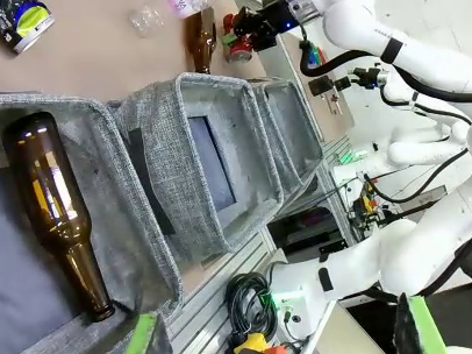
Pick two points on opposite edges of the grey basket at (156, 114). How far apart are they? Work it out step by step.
Actual size ≈ 21.5 cm
Edge pixels: (174, 80), (239, 248)
Size in the image = √((239 - 174)² + (248 - 80)²) = 180 px
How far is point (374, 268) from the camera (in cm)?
94.1
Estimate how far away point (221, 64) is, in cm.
87.9
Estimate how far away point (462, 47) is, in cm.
292.2
